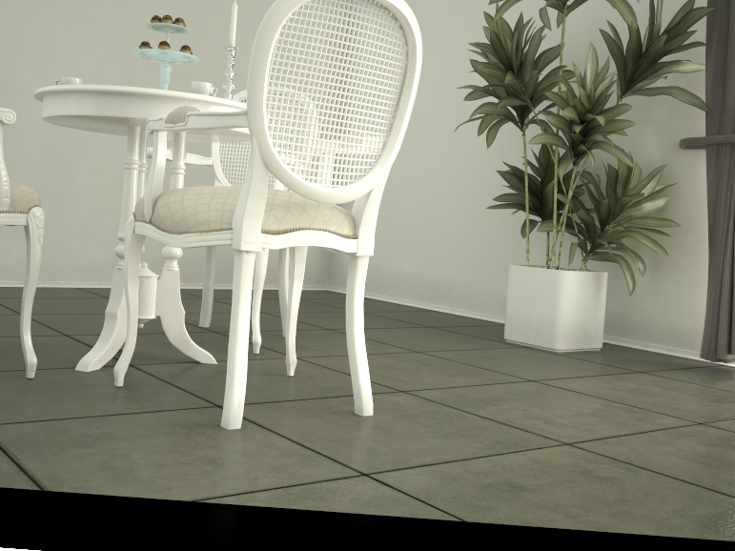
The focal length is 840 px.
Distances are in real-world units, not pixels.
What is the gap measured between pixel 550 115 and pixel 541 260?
3.87 feet

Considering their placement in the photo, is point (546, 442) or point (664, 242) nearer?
point (546, 442)

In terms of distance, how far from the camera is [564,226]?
3776mm

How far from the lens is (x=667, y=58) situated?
3915 mm

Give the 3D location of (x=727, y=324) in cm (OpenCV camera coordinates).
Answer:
(139, 19, 332)

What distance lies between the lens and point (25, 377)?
2324 millimetres

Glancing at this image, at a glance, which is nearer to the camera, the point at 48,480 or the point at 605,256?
the point at 48,480

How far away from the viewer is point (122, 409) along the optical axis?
6.75ft

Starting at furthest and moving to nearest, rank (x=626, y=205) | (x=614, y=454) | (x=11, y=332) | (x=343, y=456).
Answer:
(x=626, y=205) > (x=11, y=332) > (x=614, y=454) > (x=343, y=456)

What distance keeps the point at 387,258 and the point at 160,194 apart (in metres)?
3.38

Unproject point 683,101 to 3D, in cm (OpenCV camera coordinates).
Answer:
(132, -73, 355)

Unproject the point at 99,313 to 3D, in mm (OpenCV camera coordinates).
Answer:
(-1222, 172, 3813)

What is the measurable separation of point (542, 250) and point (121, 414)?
2938 millimetres

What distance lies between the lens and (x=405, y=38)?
207 centimetres

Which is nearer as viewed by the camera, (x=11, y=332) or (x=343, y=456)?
(x=343, y=456)

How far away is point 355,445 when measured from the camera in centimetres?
190

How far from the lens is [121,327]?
2.59m

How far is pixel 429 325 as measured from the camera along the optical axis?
169 inches

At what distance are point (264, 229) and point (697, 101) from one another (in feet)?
7.67

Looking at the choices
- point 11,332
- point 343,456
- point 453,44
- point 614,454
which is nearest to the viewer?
point 343,456

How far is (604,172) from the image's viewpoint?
4.18 meters

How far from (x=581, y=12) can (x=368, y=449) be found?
3.17m

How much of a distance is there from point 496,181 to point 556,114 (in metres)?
1.27
